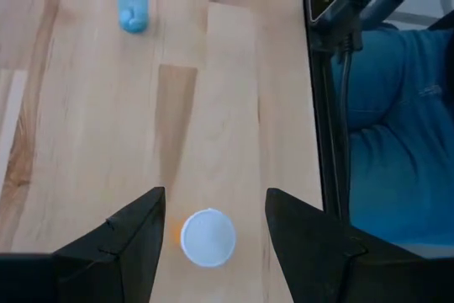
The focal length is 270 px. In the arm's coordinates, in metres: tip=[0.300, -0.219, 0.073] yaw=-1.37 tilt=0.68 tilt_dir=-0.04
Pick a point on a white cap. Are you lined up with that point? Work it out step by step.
White cap: pixel (208, 238)
Going straight down, the gripper lands at: (207, 208)
Error right in the picture ≈ 0.000 m
Error up in the picture ≈ -0.014 m
Picture right, in the arm's axes = (cos(yaw), sin(yaw)) = (cos(-1.37), sin(-1.37)) = (0.199, -0.980)
Picture up, in the arm's axes = (-sin(yaw), cos(yaw)) = (0.980, 0.199)
Move = error right * picture right + error up * picture up = 0.000 * (0.199, -0.980) + (-0.014) * (0.980, 0.199) = (-0.014, -0.003) m
Target = tip + move = (0.300, -0.219) + (-0.014, -0.003) = (0.286, -0.222) m
Length of the move = sqrt((-0.014)^2 + (-0.003)^2) = 0.014 m
Lined up (within 0.02 m)? 0.014 < 0.02, so yes
